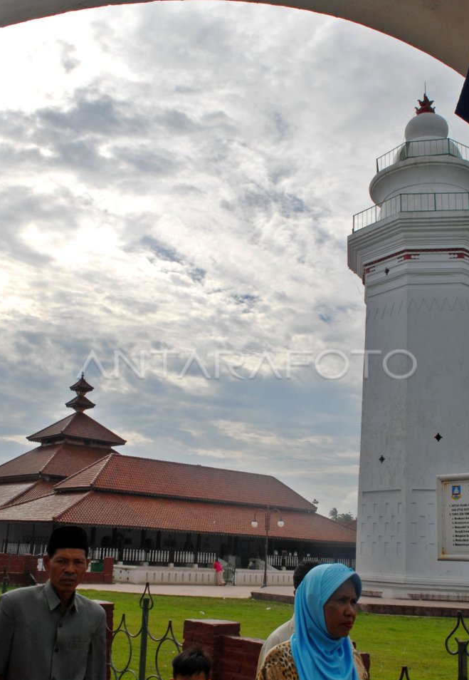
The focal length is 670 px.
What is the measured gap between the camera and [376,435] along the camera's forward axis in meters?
20.9

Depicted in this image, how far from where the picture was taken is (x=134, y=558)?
28.3 meters

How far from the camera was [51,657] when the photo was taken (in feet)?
10.2

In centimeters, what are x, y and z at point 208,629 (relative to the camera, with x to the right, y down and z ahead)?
(-19, 206, 474)

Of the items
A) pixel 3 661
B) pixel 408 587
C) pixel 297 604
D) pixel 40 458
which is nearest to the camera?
pixel 297 604

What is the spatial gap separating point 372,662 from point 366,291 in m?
15.2

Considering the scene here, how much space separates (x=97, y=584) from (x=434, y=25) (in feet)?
75.6

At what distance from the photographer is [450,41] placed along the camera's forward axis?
3.80 m

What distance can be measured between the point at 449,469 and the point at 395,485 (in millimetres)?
1632

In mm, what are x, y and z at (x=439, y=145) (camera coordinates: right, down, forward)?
(7018, -6650, 23235)

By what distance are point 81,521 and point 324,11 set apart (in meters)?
25.2

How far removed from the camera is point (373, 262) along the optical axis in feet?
73.3

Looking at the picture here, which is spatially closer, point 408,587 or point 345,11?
point 345,11

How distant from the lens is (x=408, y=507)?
19354 mm

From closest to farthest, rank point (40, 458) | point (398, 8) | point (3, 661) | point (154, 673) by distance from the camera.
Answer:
point (3, 661), point (398, 8), point (154, 673), point (40, 458)

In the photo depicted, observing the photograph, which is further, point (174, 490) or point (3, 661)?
point (174, 490)

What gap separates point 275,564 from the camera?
32.6 meters

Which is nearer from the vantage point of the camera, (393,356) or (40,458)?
(393,356)

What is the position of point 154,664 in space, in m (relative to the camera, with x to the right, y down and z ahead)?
(-1.15, 4.63, 9.50)

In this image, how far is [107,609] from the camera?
6230 mm

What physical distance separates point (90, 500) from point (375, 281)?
49.1 ft

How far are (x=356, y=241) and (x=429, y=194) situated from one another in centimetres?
274

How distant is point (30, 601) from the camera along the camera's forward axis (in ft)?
10.6
